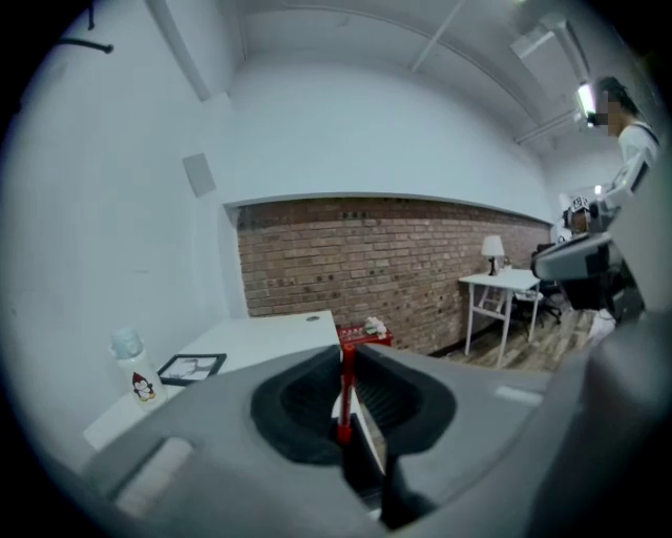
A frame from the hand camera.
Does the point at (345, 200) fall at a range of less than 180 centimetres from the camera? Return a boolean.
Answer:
True
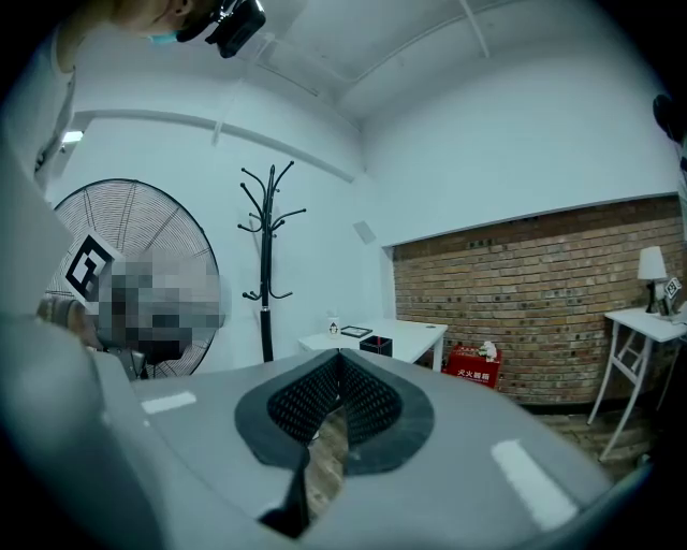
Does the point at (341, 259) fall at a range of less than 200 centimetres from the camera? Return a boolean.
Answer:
True
